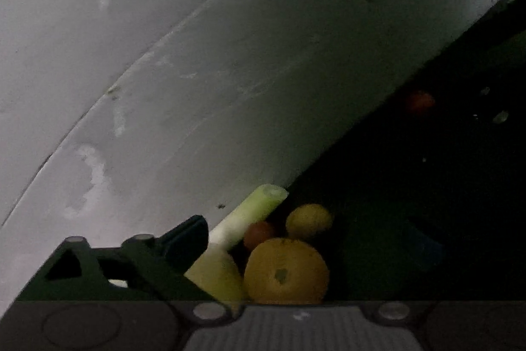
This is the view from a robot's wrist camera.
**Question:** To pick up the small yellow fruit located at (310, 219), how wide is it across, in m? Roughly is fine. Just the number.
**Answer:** 0.02

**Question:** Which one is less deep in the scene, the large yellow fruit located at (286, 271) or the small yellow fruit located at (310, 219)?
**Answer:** large yellow fruit

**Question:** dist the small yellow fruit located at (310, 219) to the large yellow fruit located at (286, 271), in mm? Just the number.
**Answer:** 39

